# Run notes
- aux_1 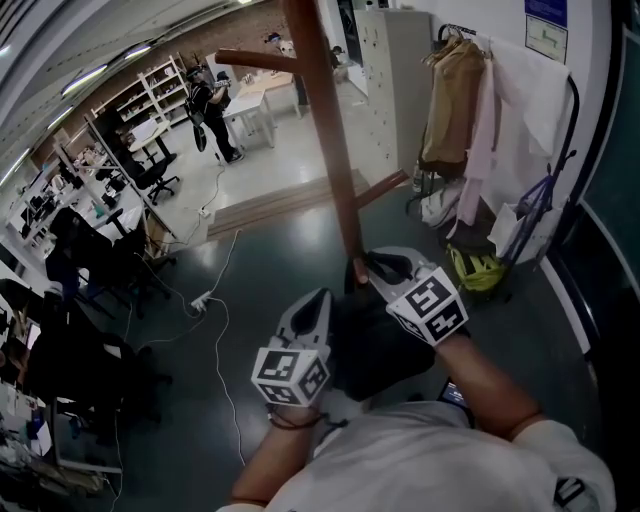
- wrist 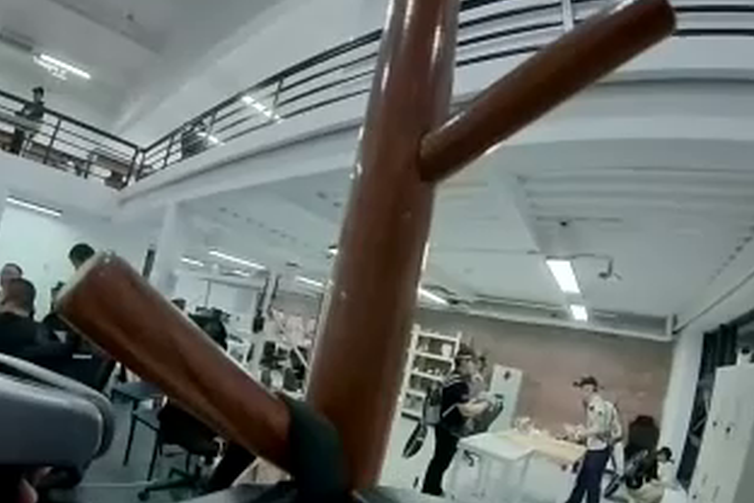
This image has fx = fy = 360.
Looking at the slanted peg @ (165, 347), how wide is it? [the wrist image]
18 mm.
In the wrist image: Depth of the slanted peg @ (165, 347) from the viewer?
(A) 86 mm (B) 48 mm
(A)
